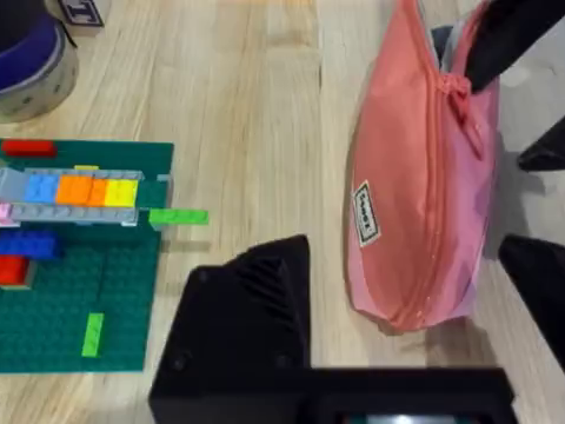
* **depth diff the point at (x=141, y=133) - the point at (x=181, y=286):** 5.0 cm
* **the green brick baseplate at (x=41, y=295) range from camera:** 27.0 cm
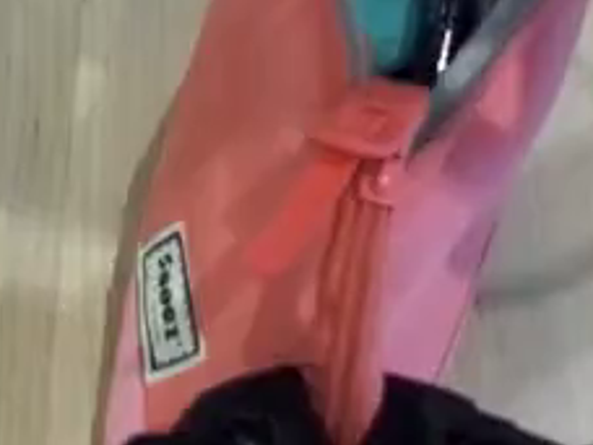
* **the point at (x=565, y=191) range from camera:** 35.6 cm
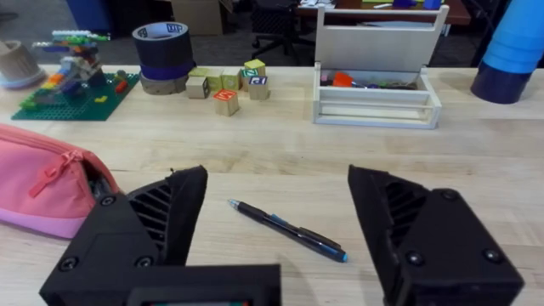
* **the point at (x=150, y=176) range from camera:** 40.2 cm
